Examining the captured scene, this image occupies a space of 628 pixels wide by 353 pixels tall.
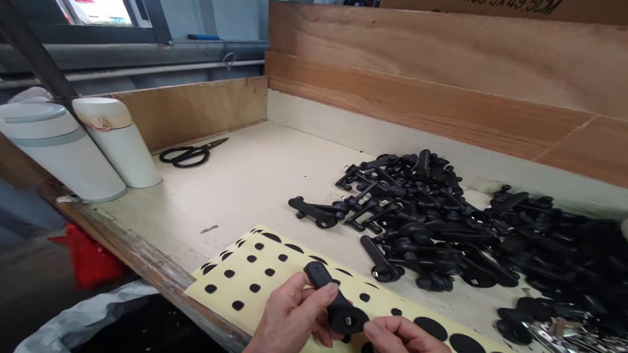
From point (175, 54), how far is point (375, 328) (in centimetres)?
77.6

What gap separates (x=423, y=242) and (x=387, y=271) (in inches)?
2.87

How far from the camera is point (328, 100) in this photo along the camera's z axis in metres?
0.645

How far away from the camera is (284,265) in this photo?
0.955 ft

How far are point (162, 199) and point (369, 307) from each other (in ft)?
1.331

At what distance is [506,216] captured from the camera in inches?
18.65

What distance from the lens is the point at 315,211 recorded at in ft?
1.252

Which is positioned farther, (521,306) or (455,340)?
(521,306)

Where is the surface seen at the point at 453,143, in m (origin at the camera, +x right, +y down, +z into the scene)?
(0.312, -0.093, 0.542)

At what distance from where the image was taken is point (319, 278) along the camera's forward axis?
23.5 cm

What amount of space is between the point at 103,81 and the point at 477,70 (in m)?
0.741

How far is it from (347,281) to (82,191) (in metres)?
0.465

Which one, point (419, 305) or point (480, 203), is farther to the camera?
point (480, 203)

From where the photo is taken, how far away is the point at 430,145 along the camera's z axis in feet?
1.852

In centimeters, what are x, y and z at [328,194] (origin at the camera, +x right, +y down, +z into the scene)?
(3.0, 5.3, 47.5)

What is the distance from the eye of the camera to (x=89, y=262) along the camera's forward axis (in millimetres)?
501

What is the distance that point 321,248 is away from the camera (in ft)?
1.100

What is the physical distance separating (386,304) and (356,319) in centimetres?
8.6

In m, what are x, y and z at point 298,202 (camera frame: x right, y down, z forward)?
(-0.029, 0.061, 0.390)

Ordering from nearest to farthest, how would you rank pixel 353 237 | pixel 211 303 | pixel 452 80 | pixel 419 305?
1. pixel 211 303
2. pixel 419 305
3. pixel 353 237
4. pixel 452 80

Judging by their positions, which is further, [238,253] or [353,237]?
[353,237]

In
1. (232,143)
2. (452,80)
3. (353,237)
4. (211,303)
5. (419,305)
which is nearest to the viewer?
(211,303)

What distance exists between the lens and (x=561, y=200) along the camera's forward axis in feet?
1.636
